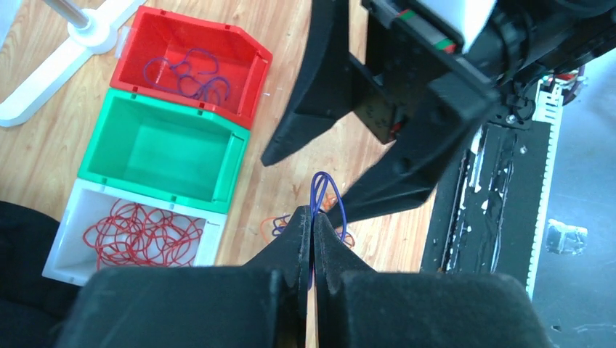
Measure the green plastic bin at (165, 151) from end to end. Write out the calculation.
Actual size ≈ 18.5 cm
Edges: (93, 132), (239, 170)
Size in pixels = sqrt((239 - 93)^2 + (170 - 132)^2) = 151 px
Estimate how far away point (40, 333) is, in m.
0.321
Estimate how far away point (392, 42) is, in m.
0.150
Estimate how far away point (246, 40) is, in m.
0.423
